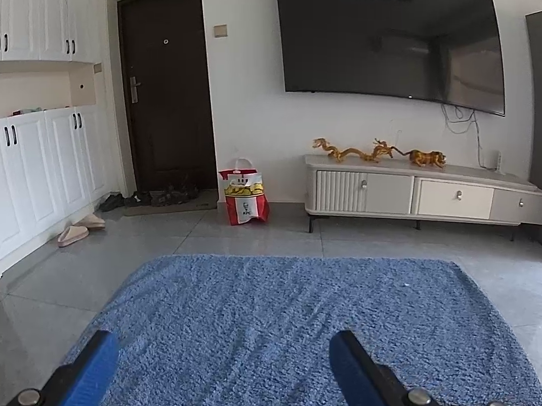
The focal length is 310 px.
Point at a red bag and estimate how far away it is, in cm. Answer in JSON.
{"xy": [243, 189], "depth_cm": 184.4}
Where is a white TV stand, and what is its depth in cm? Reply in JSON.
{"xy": [392, 186], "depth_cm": 155.6}
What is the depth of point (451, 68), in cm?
132.4
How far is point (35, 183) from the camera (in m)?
1.860
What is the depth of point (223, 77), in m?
1.793
